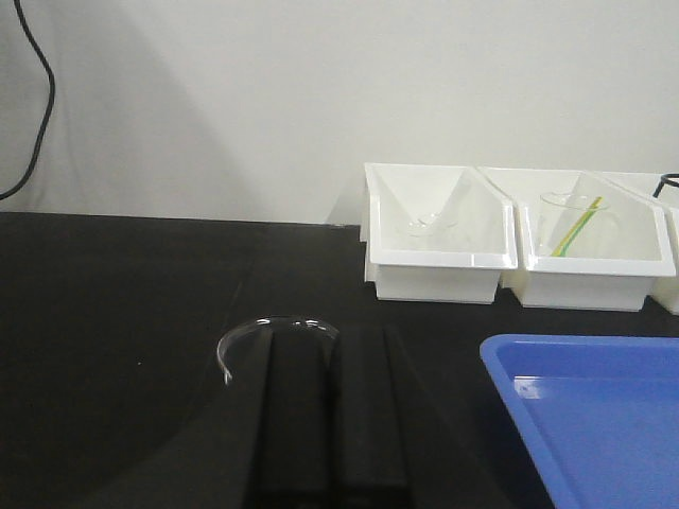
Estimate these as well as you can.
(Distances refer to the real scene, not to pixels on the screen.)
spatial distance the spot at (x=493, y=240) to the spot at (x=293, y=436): 532 mm
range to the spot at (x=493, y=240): 578 mm
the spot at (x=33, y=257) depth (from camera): 678 mm
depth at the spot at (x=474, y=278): 568 mm
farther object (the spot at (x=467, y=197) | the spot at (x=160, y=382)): the spot at (x=467, y=197)
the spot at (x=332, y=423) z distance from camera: 84 mm
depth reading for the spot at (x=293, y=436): 81 mm
